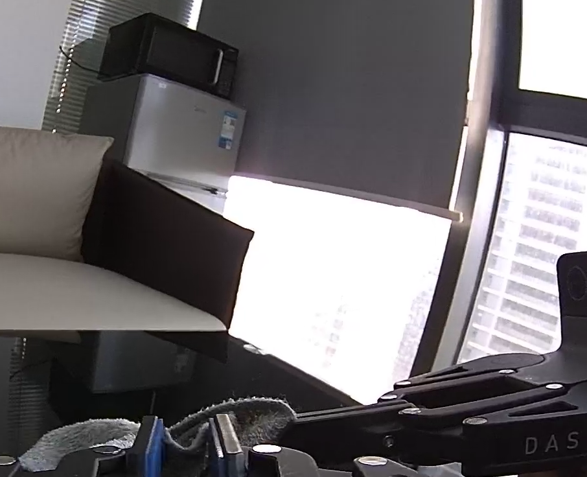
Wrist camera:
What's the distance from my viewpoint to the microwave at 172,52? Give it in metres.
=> 1.73 meters
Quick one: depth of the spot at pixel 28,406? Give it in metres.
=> 0.34 meters
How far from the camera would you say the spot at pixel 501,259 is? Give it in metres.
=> 1.38 meters
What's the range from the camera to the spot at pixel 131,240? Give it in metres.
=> 1.30 meters
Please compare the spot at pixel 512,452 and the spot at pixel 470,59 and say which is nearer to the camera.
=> the spot at pixel 512,452
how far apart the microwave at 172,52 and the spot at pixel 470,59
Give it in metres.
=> 1.08 meters
